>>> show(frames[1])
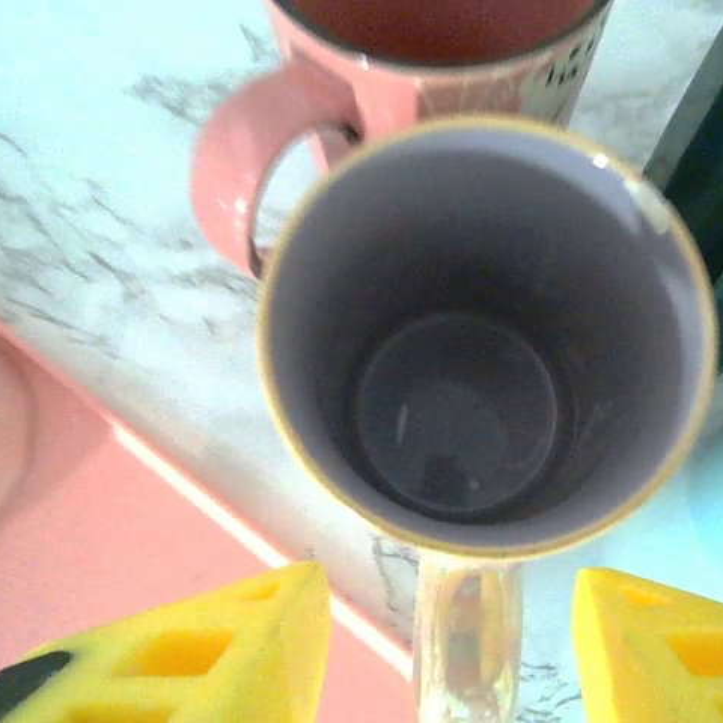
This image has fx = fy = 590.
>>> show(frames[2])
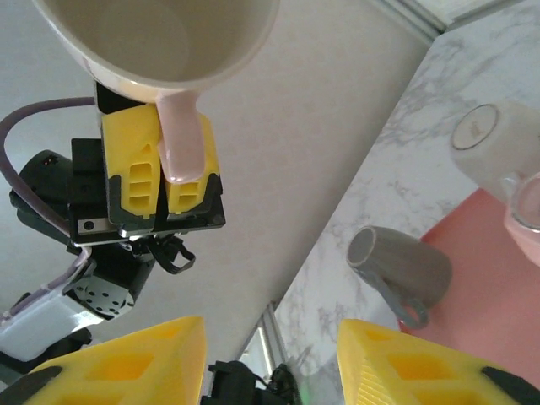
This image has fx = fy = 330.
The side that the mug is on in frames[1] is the right.
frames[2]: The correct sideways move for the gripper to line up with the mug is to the right.
